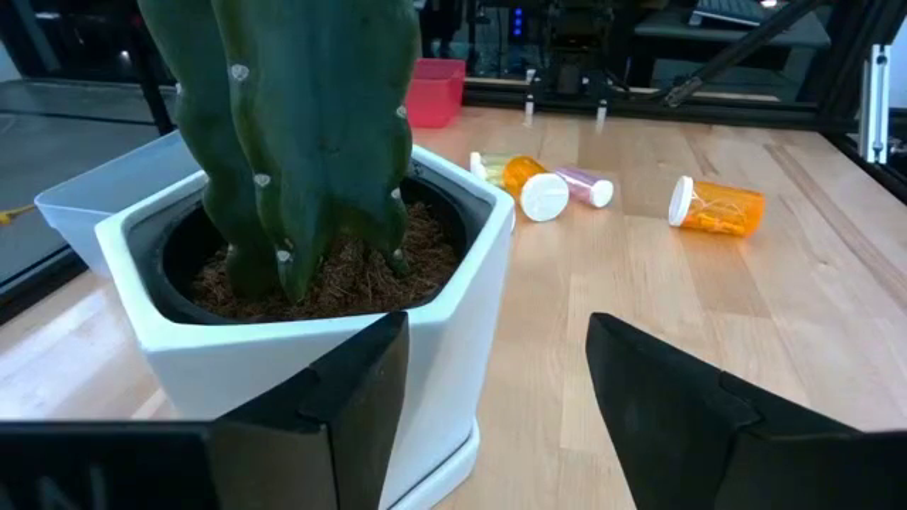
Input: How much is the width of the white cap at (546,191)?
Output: 1.8 inches
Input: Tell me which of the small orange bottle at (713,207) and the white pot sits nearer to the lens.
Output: the white pot
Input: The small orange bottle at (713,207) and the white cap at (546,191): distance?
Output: 5.9 inches
